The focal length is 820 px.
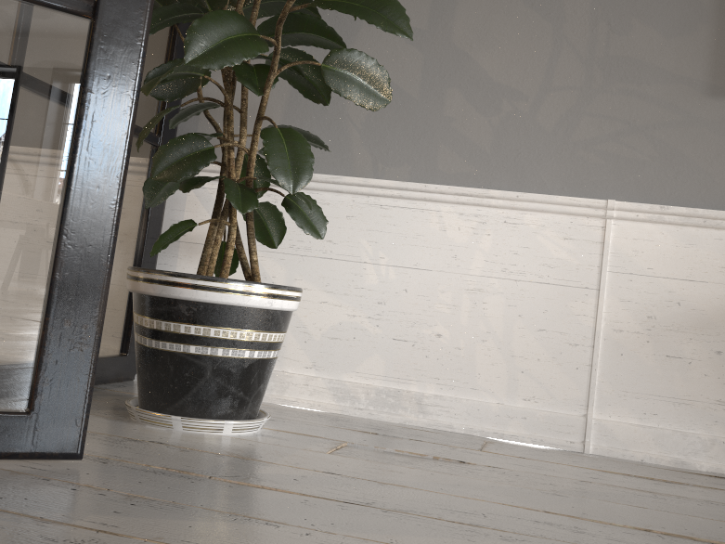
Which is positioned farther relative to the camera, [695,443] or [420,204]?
[420,204]

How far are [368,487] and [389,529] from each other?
8.6 inches

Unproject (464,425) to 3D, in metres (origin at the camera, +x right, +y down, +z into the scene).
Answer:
(0.25, 0.37, 2.00)

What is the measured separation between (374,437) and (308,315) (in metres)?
0.46

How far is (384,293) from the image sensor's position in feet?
6.87

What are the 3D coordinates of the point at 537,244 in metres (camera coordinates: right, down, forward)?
(0.43, -0.07, 2.01)

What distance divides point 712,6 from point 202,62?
4.27 feet

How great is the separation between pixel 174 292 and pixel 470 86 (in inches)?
38.0

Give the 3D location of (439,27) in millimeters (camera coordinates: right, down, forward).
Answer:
(201, -637, 2101)

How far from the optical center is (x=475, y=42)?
208 cm

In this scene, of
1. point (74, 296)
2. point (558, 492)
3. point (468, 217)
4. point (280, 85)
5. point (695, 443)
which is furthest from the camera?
point (280, 85)

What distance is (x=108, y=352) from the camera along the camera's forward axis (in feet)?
6.85

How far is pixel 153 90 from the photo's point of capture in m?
1.75

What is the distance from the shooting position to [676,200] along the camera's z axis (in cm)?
194

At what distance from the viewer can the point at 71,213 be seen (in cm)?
118

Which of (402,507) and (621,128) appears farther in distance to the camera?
(621,128)

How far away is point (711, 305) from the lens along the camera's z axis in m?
1.91

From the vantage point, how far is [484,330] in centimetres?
203

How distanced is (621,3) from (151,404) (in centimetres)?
145

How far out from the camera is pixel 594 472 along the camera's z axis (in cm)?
169

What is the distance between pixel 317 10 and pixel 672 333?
3.71 ft

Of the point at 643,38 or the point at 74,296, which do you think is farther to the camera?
the point at 643,38

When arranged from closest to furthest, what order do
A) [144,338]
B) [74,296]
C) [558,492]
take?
[74,296] → [558,492] → [144,338]
